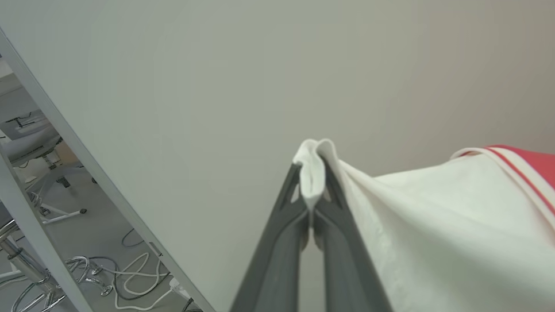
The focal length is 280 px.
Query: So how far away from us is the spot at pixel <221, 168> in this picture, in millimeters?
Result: Roughly 347 millimeters.
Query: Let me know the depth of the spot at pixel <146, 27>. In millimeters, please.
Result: Roughly 268 millimeters.
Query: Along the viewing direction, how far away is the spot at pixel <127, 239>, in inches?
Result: Roughly 54.8 inches.
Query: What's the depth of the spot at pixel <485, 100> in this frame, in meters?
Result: Roughly 0.243 meters.
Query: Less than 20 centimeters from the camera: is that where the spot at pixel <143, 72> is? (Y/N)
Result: N.
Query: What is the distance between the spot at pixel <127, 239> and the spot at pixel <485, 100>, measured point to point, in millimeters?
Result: Roughly 1531 millimeters.
